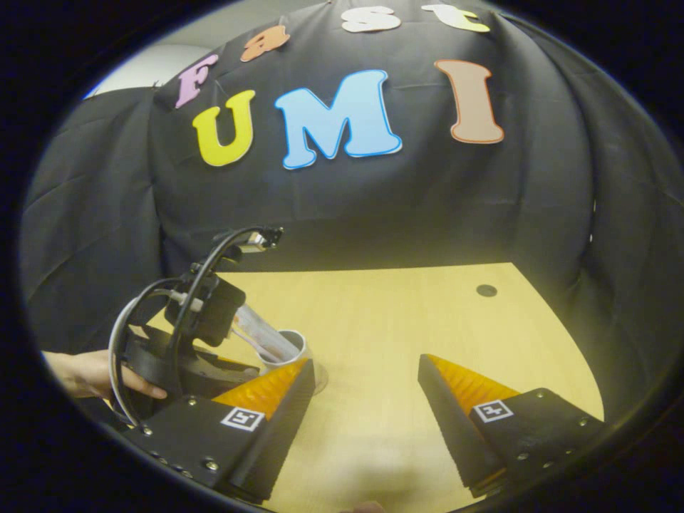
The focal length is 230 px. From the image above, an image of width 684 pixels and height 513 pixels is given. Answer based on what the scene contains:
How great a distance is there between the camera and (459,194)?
0.506 m

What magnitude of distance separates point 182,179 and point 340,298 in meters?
0.866

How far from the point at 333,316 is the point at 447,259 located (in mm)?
370

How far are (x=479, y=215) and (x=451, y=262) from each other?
6.98 inches

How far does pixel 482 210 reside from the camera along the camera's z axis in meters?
0.508

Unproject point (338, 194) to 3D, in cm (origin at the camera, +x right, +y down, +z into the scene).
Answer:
(-1.1, -19.5, 61.0)

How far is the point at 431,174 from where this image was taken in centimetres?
50.0

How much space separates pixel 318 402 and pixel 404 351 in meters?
0.182

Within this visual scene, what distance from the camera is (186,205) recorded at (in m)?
0.790

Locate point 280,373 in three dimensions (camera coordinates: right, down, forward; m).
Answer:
(-0.039, 0.081, 0.119)

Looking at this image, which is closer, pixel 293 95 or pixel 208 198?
pixel 293 95

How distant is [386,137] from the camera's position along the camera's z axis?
48.1cm

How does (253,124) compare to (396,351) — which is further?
(253,124)

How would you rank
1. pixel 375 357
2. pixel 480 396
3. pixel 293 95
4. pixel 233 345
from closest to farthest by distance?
pixel 480 396
pixel 375 357
pixel 233 345
pixel 293 95

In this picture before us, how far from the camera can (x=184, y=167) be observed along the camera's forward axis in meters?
0.717

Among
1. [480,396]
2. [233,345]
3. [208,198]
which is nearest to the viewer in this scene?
[480,396]

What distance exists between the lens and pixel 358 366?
350 millimetres

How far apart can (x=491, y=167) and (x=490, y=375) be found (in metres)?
0.524

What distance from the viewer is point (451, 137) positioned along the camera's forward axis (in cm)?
43.0

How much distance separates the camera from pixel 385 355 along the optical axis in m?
0.365

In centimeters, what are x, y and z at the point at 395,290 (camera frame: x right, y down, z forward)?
(13.4, 9.6, 55.3)

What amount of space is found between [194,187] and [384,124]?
0.755 metres
